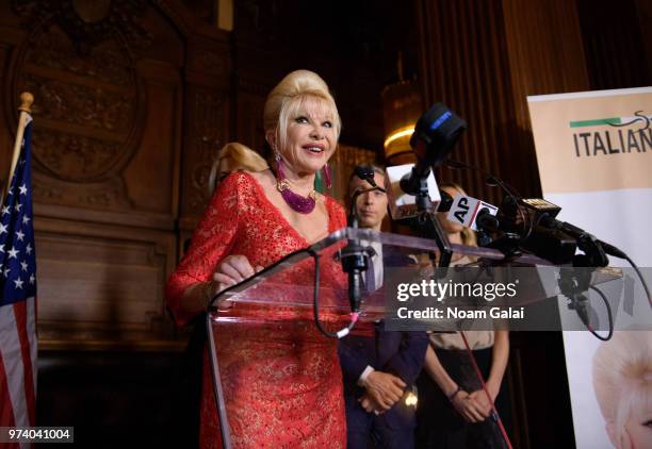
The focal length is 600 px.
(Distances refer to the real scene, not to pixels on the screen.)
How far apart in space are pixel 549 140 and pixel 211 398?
59.5 inches

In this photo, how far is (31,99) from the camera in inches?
109

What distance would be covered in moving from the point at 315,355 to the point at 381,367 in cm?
18

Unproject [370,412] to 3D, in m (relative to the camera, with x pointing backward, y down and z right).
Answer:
(-0.95, 0.30, 0.07)

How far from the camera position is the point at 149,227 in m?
3.84

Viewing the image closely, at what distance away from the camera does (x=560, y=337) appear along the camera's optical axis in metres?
2.01

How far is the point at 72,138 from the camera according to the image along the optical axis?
3.69 m

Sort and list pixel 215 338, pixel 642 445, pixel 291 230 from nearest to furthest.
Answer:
pixel 215 338 → pixel 291 230 → pixel 642 445

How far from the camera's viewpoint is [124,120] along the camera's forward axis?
3.89 meters

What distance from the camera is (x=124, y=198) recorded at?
3.81 metres

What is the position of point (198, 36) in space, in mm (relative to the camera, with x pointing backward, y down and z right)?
(-4305, -1356, -918)

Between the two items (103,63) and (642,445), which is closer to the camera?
(642,445)

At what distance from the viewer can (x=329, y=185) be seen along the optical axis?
150 cm

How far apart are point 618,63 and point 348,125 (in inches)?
79.3

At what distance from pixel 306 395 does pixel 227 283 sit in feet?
1.04

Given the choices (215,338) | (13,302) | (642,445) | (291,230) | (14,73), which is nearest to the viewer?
(215,338)

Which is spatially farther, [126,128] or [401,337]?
[126,128]

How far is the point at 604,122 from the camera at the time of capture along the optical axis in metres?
2.09

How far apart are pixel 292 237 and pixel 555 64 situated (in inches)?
72.0

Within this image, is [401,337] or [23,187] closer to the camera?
[401,337]

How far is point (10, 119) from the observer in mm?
3525

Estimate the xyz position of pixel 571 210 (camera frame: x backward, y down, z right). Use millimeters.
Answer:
(-1998, -48, 822)

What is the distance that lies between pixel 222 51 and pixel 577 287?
153 inches
